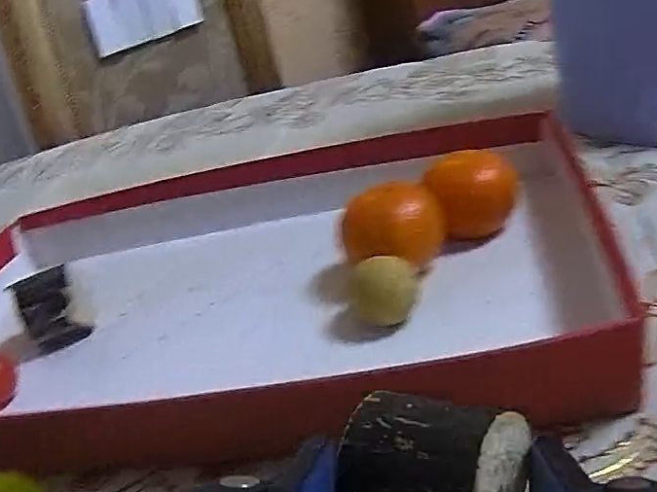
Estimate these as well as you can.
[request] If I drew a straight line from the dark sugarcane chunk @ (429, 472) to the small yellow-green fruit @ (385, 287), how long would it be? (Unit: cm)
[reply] 14.5
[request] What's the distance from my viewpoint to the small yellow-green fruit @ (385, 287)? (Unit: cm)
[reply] 26.5
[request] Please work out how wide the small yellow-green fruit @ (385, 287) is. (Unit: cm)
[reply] 2.6
